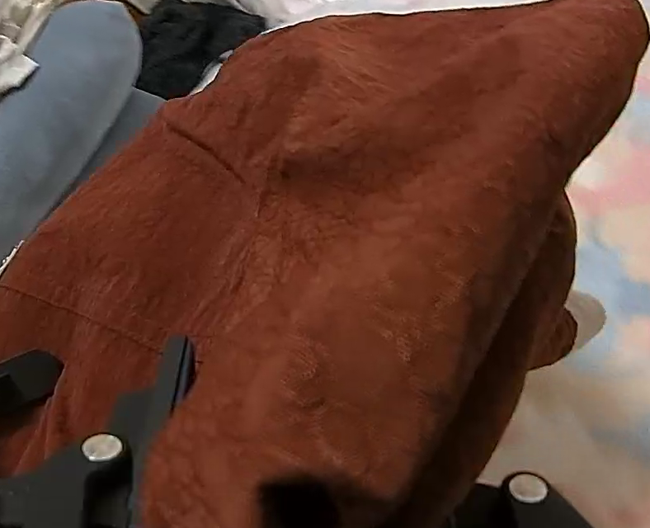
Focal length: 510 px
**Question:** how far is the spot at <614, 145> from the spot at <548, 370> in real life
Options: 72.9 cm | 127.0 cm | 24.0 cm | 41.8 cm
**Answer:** 24.0 cm

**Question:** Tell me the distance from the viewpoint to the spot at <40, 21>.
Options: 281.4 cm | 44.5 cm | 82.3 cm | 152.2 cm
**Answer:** 82.3 cm

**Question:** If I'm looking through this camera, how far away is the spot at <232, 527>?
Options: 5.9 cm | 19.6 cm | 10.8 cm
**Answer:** 5.9 cm

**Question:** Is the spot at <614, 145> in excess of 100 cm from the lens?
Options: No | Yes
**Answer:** No

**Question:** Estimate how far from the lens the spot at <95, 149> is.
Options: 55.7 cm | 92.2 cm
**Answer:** 92.2 cm

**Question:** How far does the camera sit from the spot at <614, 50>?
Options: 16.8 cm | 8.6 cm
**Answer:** 8.6 cm

